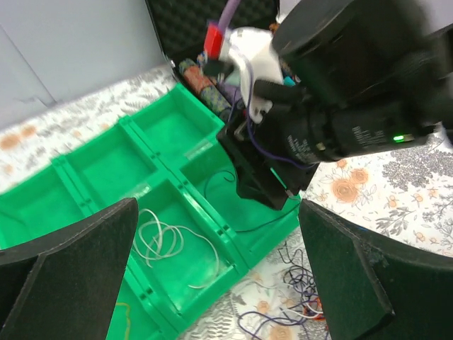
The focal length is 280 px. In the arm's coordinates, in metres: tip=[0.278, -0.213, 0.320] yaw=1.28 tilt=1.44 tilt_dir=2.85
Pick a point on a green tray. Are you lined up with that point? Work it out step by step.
Green tray: at (159, 156)
Going straight down, the gripper lands at: (223, 291)
Gap right in the picture ≈ -0.099 m
Gap up in the picture ≈ 0.187 m
Picture right, in the arm's axes = (cos(yaw), sin(yaw)) = (cos(1.28), sin(1.28)) = (0.287, 0.958)
Picture up, in the arm's axes = (-sin(yaw), cos(yaw)) = (-0.958, 0.287)
Move = gap right · picture right + gap up · picture up = -0.099 · (0.287, 0.958) + 0.187 · (-0.958, 0.287) = (-0.208, -0.041) m
Goal = tip + move = (0.278, -0.213) + (-0.208, -0.041) = (0.070, -0.254) m
Length of the move = √((-0.208)² + (-0.041)²) = 0.212 m
Lined up (within 0.02 m)? 0.212 ≥ 0.02, so no
